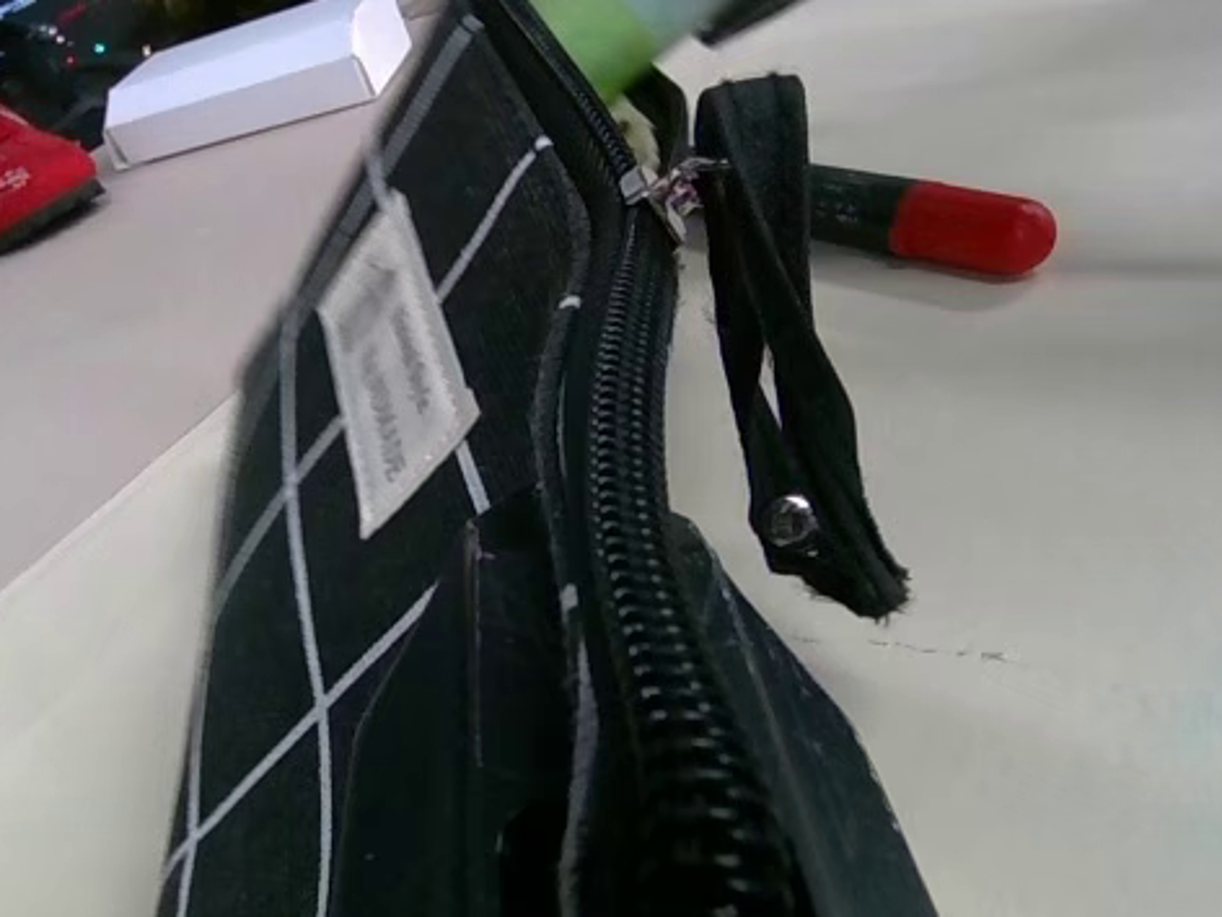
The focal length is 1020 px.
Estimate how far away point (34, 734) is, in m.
0.212
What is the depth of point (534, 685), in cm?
7.3
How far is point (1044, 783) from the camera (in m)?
0.130
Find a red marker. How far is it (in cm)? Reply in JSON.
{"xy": [938, 229], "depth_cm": 23.6}
